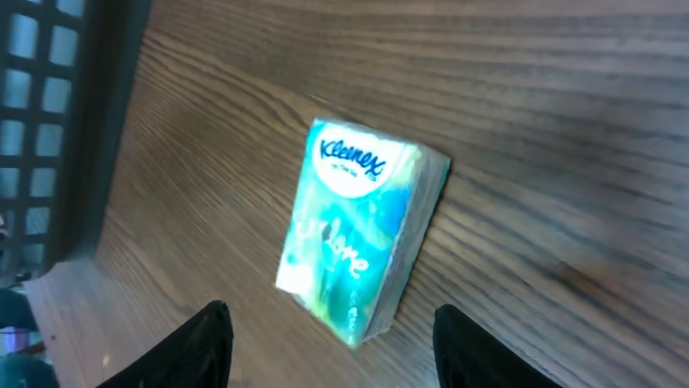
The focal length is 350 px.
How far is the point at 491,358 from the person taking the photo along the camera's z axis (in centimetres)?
6.5

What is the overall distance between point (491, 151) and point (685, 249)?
0.192ft

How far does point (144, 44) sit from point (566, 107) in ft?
1.02

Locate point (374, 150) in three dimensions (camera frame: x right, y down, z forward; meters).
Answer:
(0.011, -0.015, 0.121)

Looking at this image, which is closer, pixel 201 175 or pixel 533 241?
pixel 533 241

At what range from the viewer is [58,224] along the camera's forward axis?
0.998ft

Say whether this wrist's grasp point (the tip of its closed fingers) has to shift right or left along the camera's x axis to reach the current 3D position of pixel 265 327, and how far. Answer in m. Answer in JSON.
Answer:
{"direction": "left", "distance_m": 0.042}

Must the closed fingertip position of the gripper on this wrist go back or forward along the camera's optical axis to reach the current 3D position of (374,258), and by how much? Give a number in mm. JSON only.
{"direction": "forward", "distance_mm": 26}

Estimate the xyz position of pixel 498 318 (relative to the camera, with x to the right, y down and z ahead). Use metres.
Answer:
(0.056, 0.044, 0.123)

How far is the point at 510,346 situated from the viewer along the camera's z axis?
0.394 feet

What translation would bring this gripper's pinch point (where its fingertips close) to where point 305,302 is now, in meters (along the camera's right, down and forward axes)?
(-0.014, 0.009, 0.045)

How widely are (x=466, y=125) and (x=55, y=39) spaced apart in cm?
28.5

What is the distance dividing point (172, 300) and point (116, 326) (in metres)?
0.11

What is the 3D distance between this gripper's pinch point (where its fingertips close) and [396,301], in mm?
51

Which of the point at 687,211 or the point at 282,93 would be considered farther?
the point at 282,93

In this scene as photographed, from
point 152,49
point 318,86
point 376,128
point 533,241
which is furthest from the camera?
point 152,49

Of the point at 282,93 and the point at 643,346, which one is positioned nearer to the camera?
the point at 643,346

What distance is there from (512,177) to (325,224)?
0.226 feet

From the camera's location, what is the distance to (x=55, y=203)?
293mm

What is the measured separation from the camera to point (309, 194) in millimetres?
139

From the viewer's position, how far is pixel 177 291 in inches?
9.96

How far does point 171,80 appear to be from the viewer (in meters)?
0.26

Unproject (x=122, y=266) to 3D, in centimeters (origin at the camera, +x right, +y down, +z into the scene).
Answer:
(-19.6, 6.6, 31.1)

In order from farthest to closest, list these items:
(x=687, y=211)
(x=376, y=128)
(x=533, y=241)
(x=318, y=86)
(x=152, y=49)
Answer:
(x=152, y=49), (x=318, y=86), (x=376, y=128), (x=533, y=241), (x=687, y=211)

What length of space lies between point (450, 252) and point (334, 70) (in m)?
0.10

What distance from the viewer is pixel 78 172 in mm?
298

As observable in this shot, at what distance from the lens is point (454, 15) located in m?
0.13
